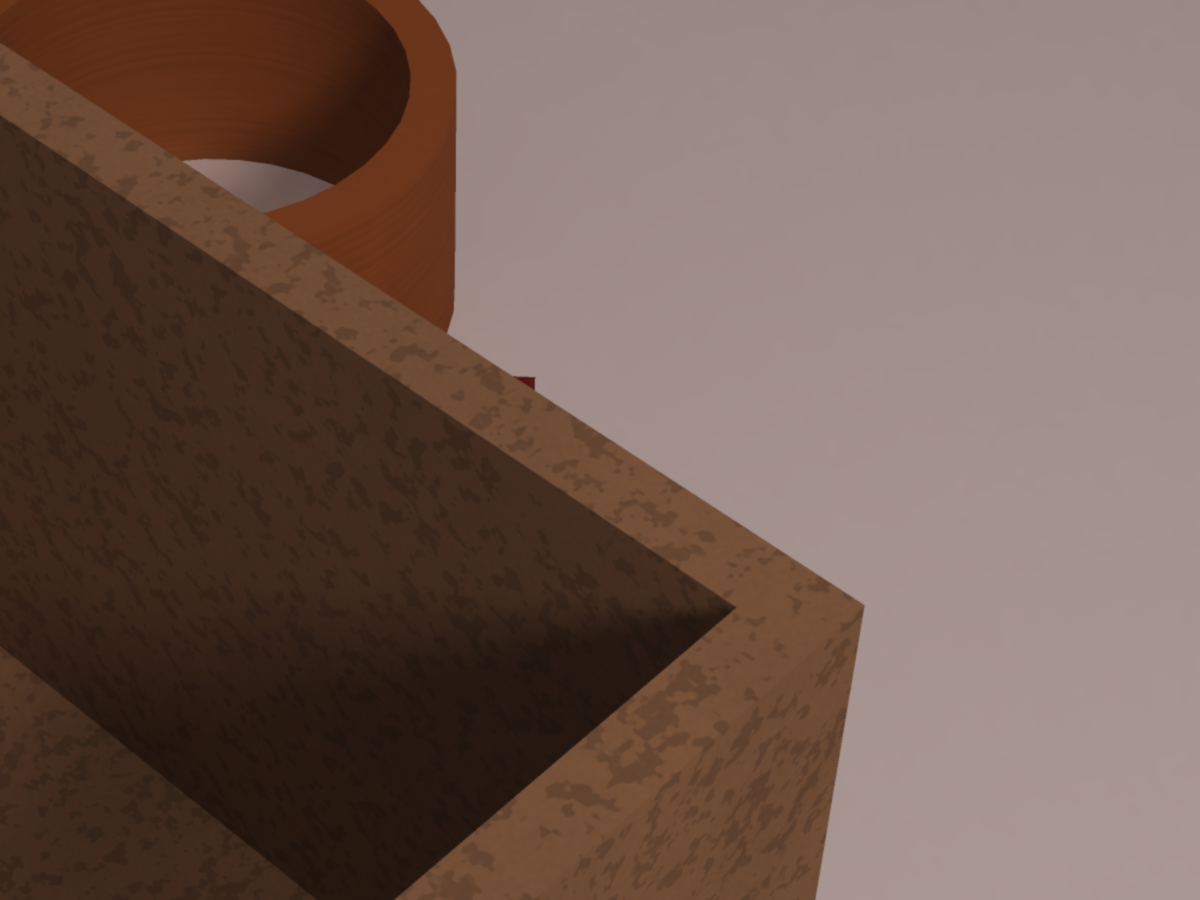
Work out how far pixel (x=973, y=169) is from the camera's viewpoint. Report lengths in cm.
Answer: About 53.5 centimeters.
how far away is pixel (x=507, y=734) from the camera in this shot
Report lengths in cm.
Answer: Roughly 33.7 centimeters from the viewpoint.
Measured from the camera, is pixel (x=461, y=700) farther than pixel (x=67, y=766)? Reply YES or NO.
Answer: NO
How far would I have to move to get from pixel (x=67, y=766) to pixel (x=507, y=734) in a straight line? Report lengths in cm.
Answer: I'd say 10.7 centimeters.
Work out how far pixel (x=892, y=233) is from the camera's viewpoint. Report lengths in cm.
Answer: I'd estimate 52.0 centimeters.
